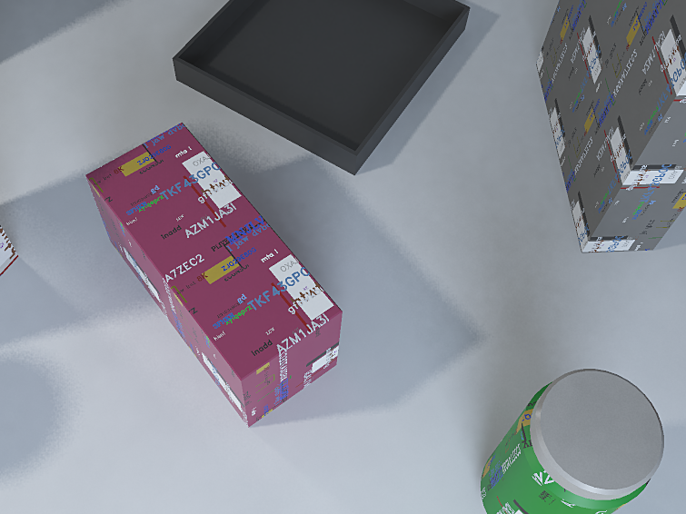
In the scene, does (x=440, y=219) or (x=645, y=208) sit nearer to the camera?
(x=645, y=208)

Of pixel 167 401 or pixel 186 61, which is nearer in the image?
pixel 167 401

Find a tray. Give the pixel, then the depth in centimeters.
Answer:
(323, 59), 69.4 centimeters

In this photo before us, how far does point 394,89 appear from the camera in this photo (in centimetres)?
68.3

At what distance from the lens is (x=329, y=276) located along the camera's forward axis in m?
0.600

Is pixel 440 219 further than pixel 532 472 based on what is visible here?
Yes

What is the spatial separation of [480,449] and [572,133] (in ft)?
0.808

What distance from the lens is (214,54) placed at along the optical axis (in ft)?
2.269

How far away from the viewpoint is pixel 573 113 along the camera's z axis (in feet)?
2.043

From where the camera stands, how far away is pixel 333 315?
49.0 cm

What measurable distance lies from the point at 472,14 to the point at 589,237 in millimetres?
245

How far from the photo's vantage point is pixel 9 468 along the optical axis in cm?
52.3

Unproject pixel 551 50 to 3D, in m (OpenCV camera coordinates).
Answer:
(0.166, -0.164, 0.665)

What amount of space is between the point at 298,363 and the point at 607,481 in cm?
19.4

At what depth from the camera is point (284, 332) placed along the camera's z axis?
0.484 metres

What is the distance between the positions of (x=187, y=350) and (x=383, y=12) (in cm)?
34.5

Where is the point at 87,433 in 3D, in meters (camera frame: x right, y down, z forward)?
(-0.163, 0.112, 0.536)

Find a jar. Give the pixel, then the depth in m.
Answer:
(573,453), 0.406 m

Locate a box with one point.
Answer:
[217, 271]

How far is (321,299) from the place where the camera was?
495mm
